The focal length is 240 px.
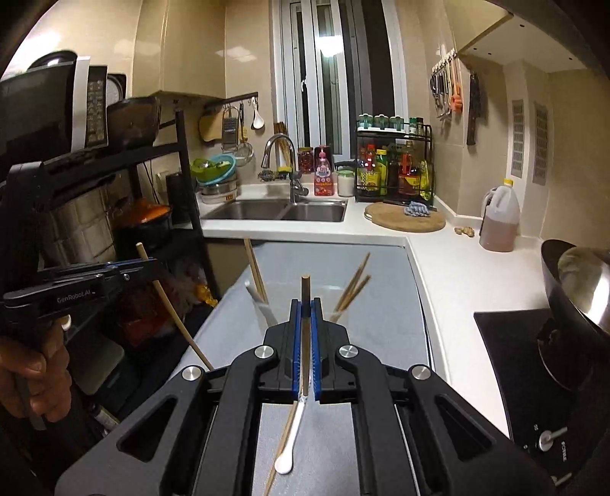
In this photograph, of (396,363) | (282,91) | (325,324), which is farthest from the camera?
(282,91)

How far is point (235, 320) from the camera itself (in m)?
0.51

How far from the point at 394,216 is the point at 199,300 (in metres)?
0.96

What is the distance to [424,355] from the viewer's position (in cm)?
37.4

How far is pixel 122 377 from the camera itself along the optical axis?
20.46 inches

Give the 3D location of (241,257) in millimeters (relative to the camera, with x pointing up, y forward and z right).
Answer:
(-32, 950, -261)

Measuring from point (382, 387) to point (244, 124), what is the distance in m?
1.48

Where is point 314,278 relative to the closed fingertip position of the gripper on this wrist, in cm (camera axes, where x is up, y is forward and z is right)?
(-4.4, 51.8, 2.5)

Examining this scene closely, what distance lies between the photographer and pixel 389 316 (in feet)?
1.60

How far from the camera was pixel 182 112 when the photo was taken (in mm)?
687

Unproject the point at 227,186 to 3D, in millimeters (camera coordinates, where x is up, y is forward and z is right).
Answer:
(370, 1289, -454)

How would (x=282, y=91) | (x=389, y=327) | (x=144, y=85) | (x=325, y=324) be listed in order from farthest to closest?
(x=282, y=91)
(x=144, y=85)
(x=389, y=327)
(x=325, y=324)

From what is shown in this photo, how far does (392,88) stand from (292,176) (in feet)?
2.61

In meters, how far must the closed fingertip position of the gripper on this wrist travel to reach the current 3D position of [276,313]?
0.22

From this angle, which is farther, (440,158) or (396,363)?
(440,158)

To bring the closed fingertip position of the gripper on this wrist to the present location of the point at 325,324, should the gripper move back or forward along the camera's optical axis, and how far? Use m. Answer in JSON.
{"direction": "back", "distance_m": 0.028}

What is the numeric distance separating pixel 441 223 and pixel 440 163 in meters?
0.34

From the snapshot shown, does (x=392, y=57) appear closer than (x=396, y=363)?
No

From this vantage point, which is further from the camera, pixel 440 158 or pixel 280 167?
pixel 280 167

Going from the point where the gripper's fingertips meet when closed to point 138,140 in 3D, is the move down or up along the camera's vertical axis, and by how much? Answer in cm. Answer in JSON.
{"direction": "up", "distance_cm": 40.6}

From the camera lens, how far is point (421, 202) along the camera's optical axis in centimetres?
104.8

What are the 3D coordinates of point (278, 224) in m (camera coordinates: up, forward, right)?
(0.100, 0.918, -0.102)

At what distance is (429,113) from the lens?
977 mm

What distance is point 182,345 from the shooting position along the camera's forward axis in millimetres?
826

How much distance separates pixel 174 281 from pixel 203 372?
101.6 cm

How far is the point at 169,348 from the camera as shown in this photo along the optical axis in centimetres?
78.2

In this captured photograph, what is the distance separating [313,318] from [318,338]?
19mm
